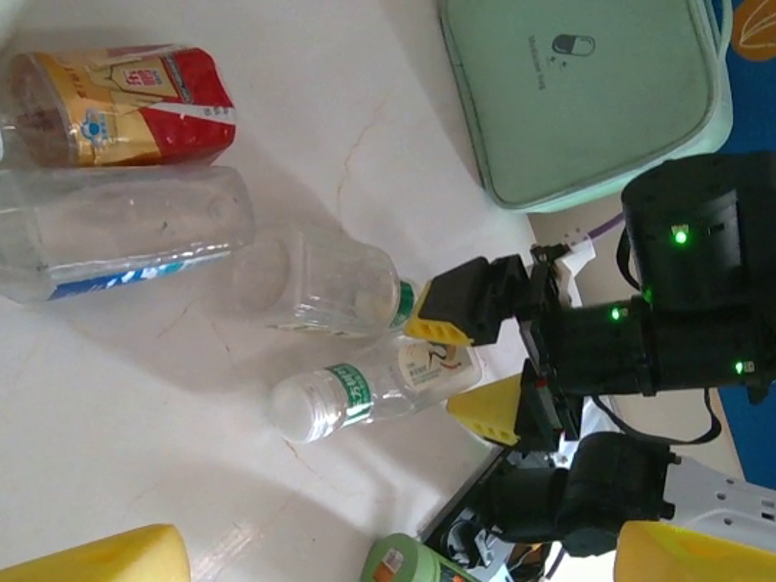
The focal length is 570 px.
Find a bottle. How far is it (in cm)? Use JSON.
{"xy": [40, 235], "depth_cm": 23.2}
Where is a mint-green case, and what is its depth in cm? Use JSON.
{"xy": [583, 92], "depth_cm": 51.4}
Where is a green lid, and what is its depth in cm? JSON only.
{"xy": [400, 572], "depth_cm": 37.0}
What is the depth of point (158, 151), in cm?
28.3
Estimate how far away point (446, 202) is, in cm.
54.5
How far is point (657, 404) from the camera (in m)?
0.726
